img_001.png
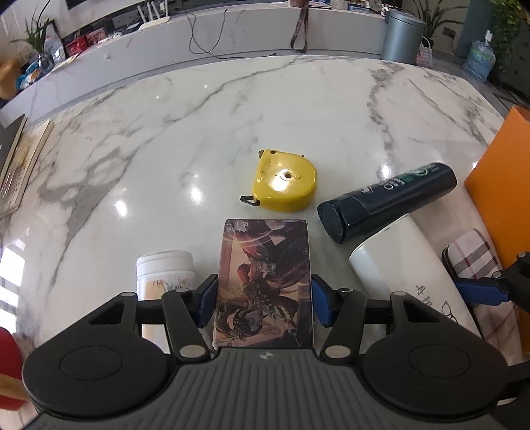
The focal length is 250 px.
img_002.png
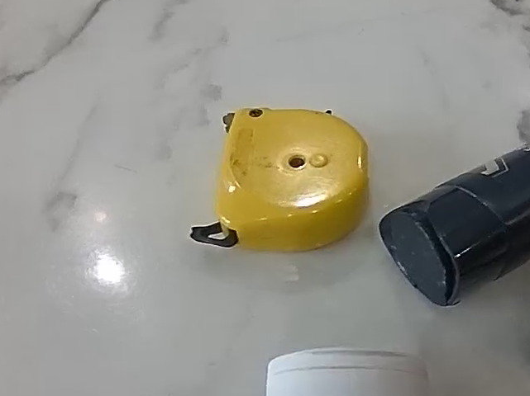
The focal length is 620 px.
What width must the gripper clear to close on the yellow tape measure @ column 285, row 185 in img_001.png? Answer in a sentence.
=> The span of the yellow tape measure @ column 285, row 185 in img_001.png from edge to edge is 48 mm.
